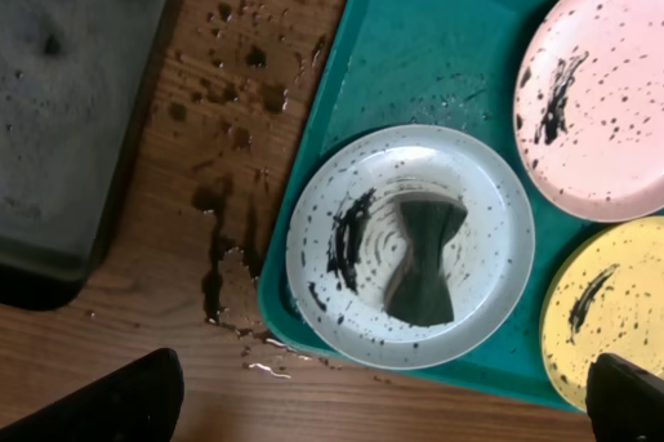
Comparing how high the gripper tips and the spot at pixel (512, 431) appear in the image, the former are higher.
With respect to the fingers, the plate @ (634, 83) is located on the right.
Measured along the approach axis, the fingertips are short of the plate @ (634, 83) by 259 millimetres.
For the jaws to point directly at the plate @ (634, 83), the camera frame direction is up.
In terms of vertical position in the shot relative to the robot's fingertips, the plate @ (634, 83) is further up.
